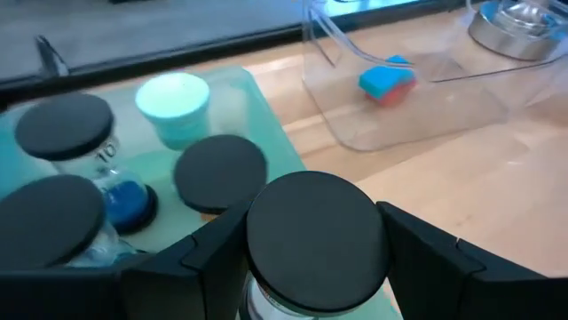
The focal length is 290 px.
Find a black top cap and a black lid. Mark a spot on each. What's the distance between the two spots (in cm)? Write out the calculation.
Black top cap: pixel (320, 258), depth ≈ 8.6 cm
Black lid: pixel (64, 128), depth ≈ 15.2 cm
Offset in the image plane ≈ 13.7 cm
Depth offset = 15.2 − 8.6 = 6.6 cm
Total distance = √(offset in the image plane² + depth offset²) = √(13.7² + 6.6²) = 15.2 cm
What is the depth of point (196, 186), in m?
0.136
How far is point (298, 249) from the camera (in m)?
0.087
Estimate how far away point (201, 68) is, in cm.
36.5
